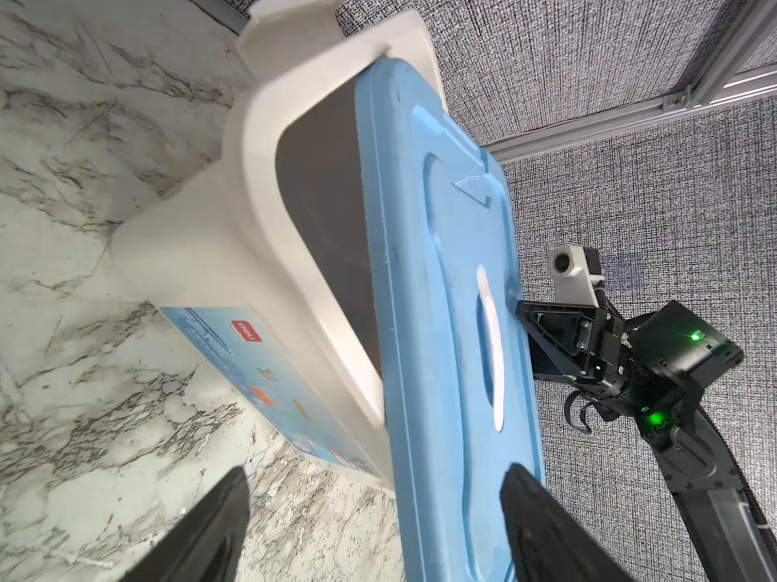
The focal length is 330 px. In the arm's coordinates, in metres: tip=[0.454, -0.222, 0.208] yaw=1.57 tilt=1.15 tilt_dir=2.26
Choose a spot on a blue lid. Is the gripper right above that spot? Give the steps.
Blue lid: pixel (436, 195)
Going straight down, the gripper lands at: (80, 421)
Error right in the image: about 0.069 m
Error up in the image: about 0.112 m
Image right, in the arm's axes = (cos(yaw), sin(yaw)) = (cos(1.57), sin(1.57)) = (0.001, 1.000)
Image up, in the arm's axes = (-sin(yaw), cos(yaw)) = (-1.000, 0.001)
Move = error right * image right + error up * image up = 0.069 * (0.001, 1.000) + 0.112 * (-1.000, 0.001) = (-0.112, 0.069) m
Target = tip + move = (0.454, -0.222) + (-0.112, 0.069) = (0.342, -0.153) m
Length of the move = sqrt((-0.112)^2 + 0.069^2) = 0.132 m
Lined up (within 0.02 m)? 0.132 >= 0.02, so no
